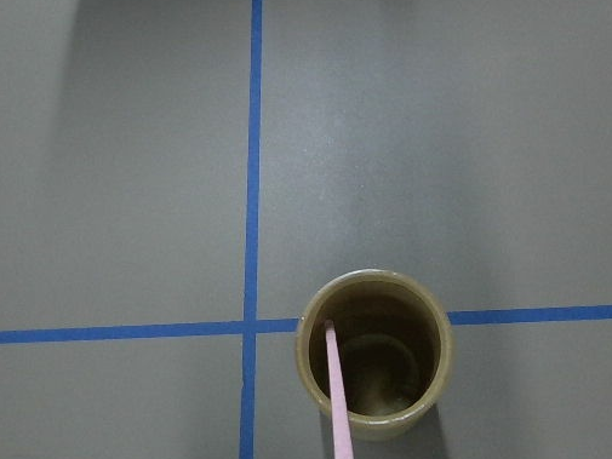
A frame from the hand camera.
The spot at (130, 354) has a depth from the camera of 42.9cm.
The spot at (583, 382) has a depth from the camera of 38.4cm.
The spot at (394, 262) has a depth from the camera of 43.4cm.
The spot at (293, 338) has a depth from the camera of 41.9cm.
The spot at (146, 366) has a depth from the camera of 42.3cm.
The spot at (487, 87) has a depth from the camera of 48.6cm.
